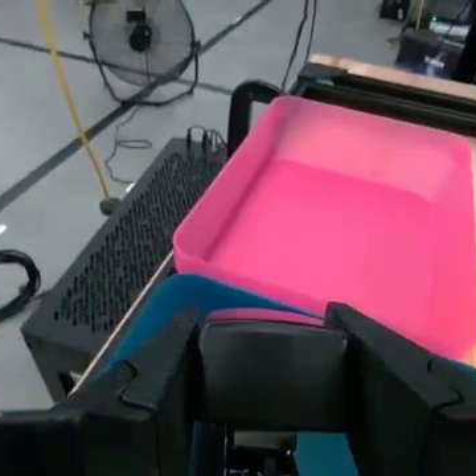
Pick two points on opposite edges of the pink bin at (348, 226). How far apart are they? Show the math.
Real size ≈ 19.2 cm
Opposite edges: (221, 172), (475, 253)
Size in pixels = sqrt((475 - 221)^2 + (253 - 172)^2) = 267 px
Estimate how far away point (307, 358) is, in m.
0.080
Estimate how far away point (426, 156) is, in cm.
41.6
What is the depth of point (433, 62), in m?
2.680
